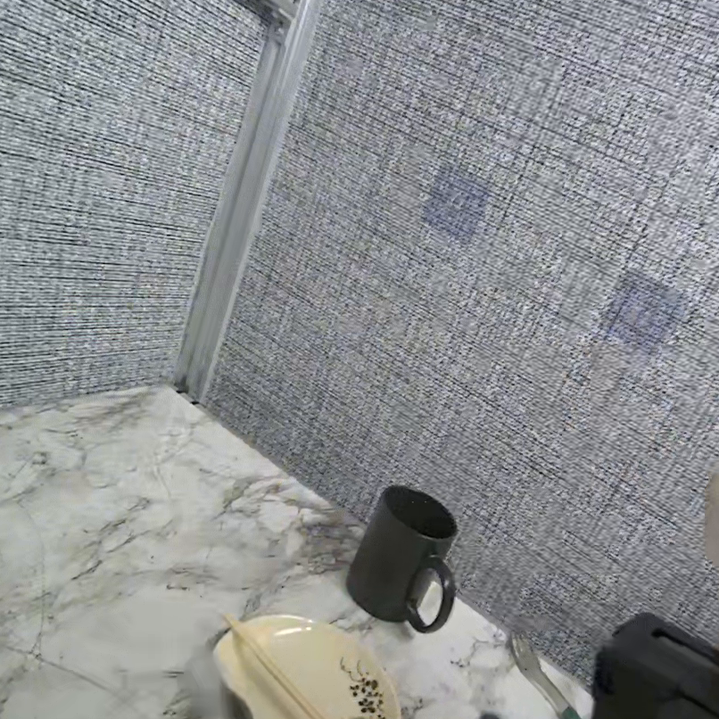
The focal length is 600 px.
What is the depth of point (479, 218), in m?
0.658
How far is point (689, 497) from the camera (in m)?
0.610
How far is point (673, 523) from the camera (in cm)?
61.9
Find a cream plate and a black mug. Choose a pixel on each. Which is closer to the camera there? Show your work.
Cream plate: pixel (316, 653), depth: about 48.1 cm
Black mug: pixel (393, 541), depth: about 54.0 cm
Comparison: 48.1 < 54.0
Closer: cream plate
